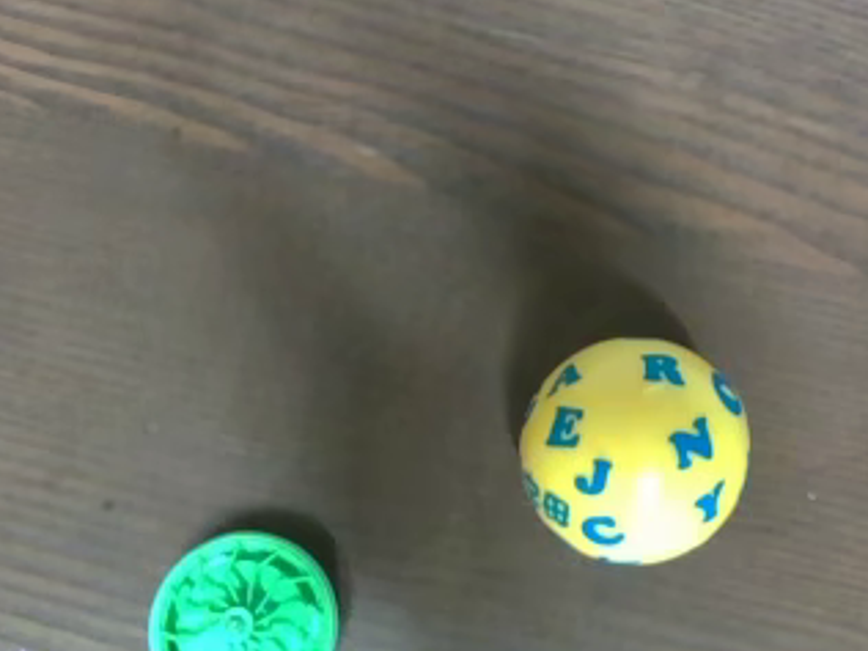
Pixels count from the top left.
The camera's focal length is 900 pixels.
Q1. If a scanner swept across the photo starting from its right edge, which would it reach first, the yellow ball or the green disc? Return JSON.
A1. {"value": "the yellow ball"}

Q2. For the yellow ball to have a smaller x coordinate than the green disc, which way must the x-axis increase across the image: right or left? Return JSON.
A2. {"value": "left"}

Q3. After applying np.flipud to the image, which would appear higher, the yellow ball or the green disc? Return JSON.
A3. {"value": "the green disc"}

